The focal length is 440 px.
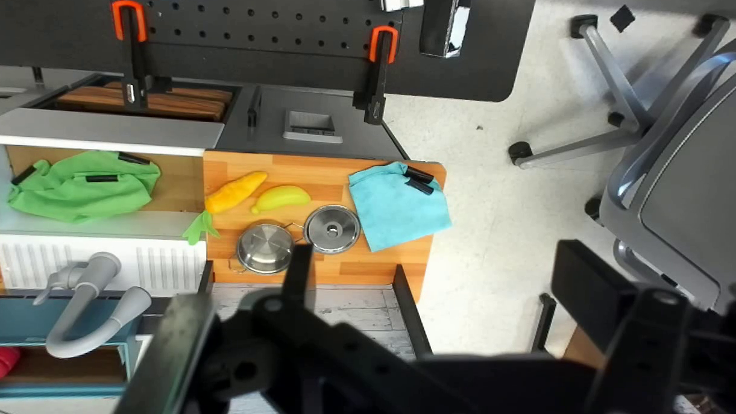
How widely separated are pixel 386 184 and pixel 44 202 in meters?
0.59

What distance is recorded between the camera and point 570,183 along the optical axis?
1.39m

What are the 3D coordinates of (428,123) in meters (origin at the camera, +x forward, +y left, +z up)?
(1.254, -0.170, 0.237)

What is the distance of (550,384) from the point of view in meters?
0.09

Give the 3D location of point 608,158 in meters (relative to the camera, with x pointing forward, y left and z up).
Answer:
(1.367, -0.737, 0.150)

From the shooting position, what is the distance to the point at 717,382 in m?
0.12

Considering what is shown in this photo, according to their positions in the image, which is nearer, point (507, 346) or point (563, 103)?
point (563, 103)

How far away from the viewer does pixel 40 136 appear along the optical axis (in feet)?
2.19

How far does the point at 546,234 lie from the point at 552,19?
0.66m

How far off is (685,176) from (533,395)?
941mm

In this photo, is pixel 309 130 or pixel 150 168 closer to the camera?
pixel 150 168

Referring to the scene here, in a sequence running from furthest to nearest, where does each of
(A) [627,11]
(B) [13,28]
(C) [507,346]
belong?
(C) [507,346] > (A) [627,11] > (B) [13,28]

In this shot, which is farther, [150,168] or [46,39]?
[150,168]

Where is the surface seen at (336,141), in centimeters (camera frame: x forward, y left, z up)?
(80.0, 5.8, 11.8)

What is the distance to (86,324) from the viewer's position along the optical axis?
650 millimetres

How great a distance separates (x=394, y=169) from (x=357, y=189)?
0.07m

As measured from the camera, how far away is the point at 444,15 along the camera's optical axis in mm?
481

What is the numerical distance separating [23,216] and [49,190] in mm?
65

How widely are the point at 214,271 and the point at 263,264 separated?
93mm

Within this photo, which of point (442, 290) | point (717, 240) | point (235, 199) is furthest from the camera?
point (442, 290)

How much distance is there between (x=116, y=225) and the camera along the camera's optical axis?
2.511 ft

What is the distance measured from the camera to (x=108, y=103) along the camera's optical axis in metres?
0.85

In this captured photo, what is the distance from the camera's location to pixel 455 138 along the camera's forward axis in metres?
1.28
